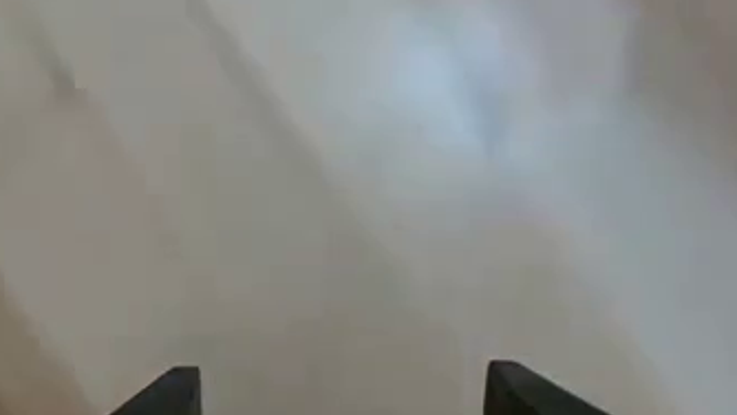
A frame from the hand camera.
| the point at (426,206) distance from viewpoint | 20.3 centimetres. |
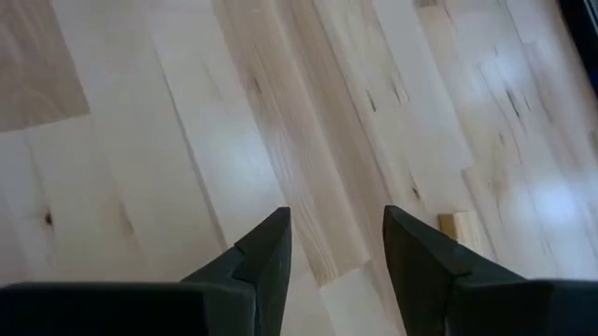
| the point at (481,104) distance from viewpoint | 28.1 centimetres. |
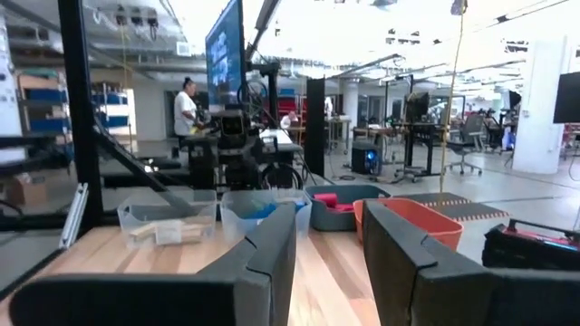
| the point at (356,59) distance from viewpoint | 552.1 centimetres. |
